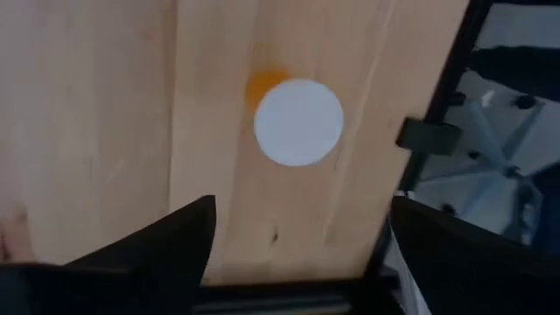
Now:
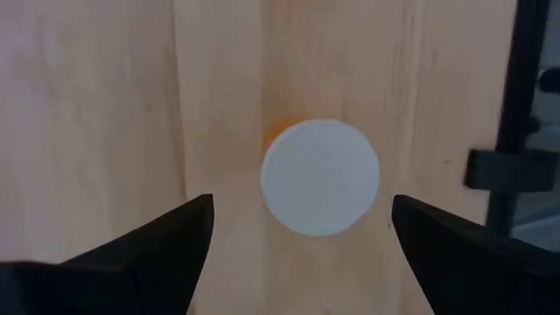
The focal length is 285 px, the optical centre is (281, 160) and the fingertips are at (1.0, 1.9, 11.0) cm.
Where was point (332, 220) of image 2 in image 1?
[304, 157]
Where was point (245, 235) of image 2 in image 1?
[221, 158]
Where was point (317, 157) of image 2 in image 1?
[300, 109]
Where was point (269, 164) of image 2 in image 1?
[263, 113]
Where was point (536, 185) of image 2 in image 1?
[443, 150]
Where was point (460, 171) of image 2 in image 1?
[395, 133]
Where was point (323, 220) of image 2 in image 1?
[297, 156]
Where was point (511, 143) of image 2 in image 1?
[435, 116]
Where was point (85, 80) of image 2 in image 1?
out of view
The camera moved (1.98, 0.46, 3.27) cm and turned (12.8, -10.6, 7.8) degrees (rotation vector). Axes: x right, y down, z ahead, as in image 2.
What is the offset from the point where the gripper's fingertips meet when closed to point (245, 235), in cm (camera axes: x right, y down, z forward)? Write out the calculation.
Match in image 1: (221, 158)
Lens distortion: small
Corrected for the turn = (221, 158) rotated by (-12.8, 10.6, -7.8) degrees = (278, 227)
Parallax in x = 278 - 245 = 33 px
Pixels from centre = 278 - 281 = -3 px
Depth = (focal length * move right - pixels from centre * move ahead) / parallax = (285 * 1.98 - (-3) * 3.27) / 33 = (564.3 - (-9.81)) / 33 = 574.11 / 33 = 17.4 cm
Right of the camera = (x - centre x) * depth / focal length = (245 - 281) * 17.4 / 285 = -2.2 cm
Down from the camera = (y - centre y) * depth / focal length = (235 - 160) * 17.4 / 285 = 4.6 cm
Offset = (right, down, depth) - fingertips = (-2.2, 4.6, 17.4) - (1.0, 1.9, 11.0) = (-3.2, 2.7, 6.4) cm
Between the fingers? no
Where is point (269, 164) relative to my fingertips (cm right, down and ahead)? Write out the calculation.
Match in image 1: (263, 113)
Lens distortion: small
Corrected for the turn = (263, 113) rotated by (-12.8, 10.6, -7.8) degrees = (314, 176)
Parallax in x = 314 - 269 = 45 px
Pixels from centre = 314 - 281 = 33 px
Depth = (focal length * move right - pixels from centre * move ahead) / parallax = (285 * 1.98 - 33 * 3.27) / 45 = (564.3 - 107.91) / 45 = 456.39 / 45 = 10.1 cm
Right of the camera = (x - centre x) * depth / focal length = (269 - 281) * 10.1 / 285 = -0.4 cm
Down from the camera = (y - centre y) * depth / focal length = (164 - 160) * 10.1 / 285 = 0.1 cm
Offset = (right, down, depth) - fingertips = (-0.4, 0.1, 10.1) - (1.0, 1.9, 11.0) = (-1.4, -1.8, -0.9) cm
Between the fingers? no
